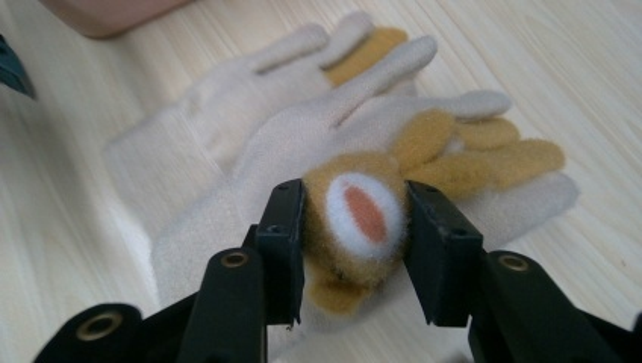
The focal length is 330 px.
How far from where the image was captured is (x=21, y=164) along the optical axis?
0.663 feet

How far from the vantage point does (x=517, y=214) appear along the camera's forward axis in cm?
9.5

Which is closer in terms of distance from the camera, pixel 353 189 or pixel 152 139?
pixel 353 189

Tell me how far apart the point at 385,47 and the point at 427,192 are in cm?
16.0

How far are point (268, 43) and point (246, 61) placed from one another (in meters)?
0.035

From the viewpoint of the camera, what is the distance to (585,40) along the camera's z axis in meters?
0.235

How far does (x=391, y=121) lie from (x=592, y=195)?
18.5 centimetres

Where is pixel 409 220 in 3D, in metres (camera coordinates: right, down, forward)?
(0.022, 0.009, 0.080)

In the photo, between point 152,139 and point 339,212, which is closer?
point 339,212

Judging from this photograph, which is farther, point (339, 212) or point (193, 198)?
point (193, 198)

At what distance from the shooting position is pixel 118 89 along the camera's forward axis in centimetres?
21.7

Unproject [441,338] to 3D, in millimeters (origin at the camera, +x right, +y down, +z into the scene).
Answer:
(67, 87, 181)

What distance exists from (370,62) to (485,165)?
140 millimetres

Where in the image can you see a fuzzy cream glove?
(303, 152)

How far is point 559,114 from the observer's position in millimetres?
219

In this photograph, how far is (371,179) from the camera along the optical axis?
0.078 m

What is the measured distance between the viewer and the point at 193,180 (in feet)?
0.595

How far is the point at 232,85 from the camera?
0.626ft
